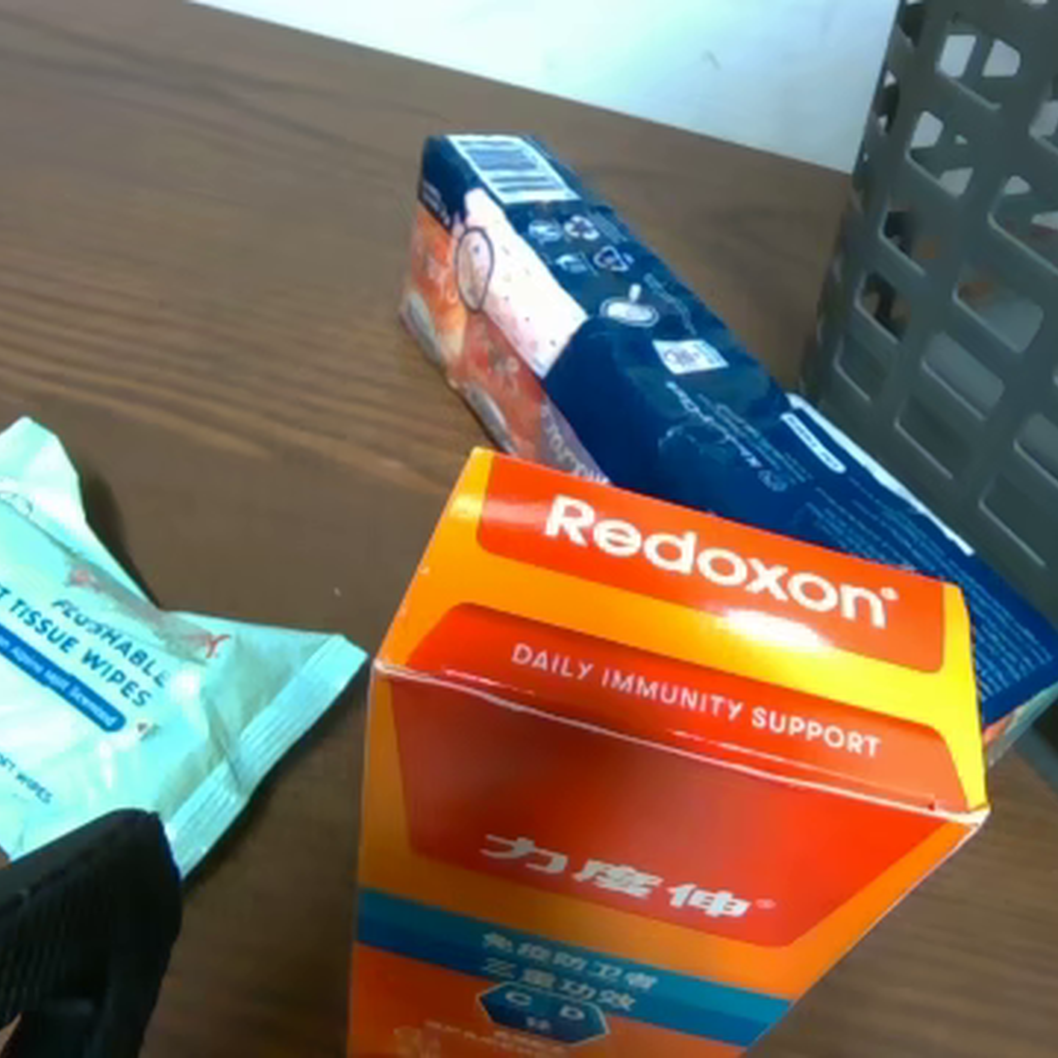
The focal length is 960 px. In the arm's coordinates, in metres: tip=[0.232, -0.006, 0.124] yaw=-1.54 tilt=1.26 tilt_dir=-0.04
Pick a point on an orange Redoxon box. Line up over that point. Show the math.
Orange Redoxon box: at (677, 730)
Going straight down, the gripper lands: below the image
Error right in the image ≈ 0.004 m
Error up in the image ≈ 0.013 m
Image right, in the arm's axes = (cos(yaw), sin(yaw)) = (cos(-1.54), sin(-1.54)) = (0.031, -1.000)
Image up, in the arm's axes = (-sin(yaw), cos(yaw)) = (1.000, 0.031)
Move = error right × image right + error up × image up = 0.004 × (0.031, -1.000) + 0.013 × (1.000, 0.031) = (0.013, -0.004) m
Goal = tip + move = (0.232, -0.006) + (0.013, -0.004) = (0.245, -0.010) m
Length of the move = √(0.013² + (-0.004)²) = 0.014 m
Lined up to begin with (within 0.02 m)? 0.014 < 0.02, so yes
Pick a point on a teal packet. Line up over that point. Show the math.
Teal packet: at (77, 703)
Going straight down, the gripper lands: below the image
Error right in the image ≈ -0.095 m
Error up in the image ≈ 0.070 m
Image right, in the arm's axes = (cos(yaw), sin(yaw)) = (cos(-1.54), sin(-1.54)) = (0.031, -1.000)
Image up, in the arm's axes = (-sin(yaw), cos(yaw)) = (1.000, 0.031)
Move = error right × image right + error up × image up = -0.095 × (0.031, -1.000) + 0.070 × (1.000, 0.031) = (0.067, 0.097) m
Goal = tip + move = (0.232, -0.006) + (0.067, 0.097) = (0.299, 0.091) m
Length of the move = √(0.067² + 0.097²) = 0.118 m
Lined up to begin with (within 0.02 m)? 0.118 ≥ 0.02, so no
